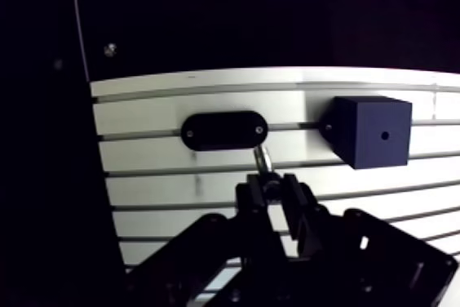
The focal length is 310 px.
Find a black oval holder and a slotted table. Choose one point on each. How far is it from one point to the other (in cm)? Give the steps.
Black oval holder: at (223, 131), depth ~ 36.9 cm
Slotted table: at (158, 188), depth ~ 40.5 cm
Difference across the image ~ 11.0 cm
Depth difference = 40.5 - 36.9 = 3.6 cm
Total distance = sqrt(difference across the image**2 + depth difference**2) = sqrt(11.0**2 + 3.6**2) = 11.6 cm
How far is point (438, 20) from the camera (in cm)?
33.4
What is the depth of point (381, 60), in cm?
35.5
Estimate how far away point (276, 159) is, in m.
0.393
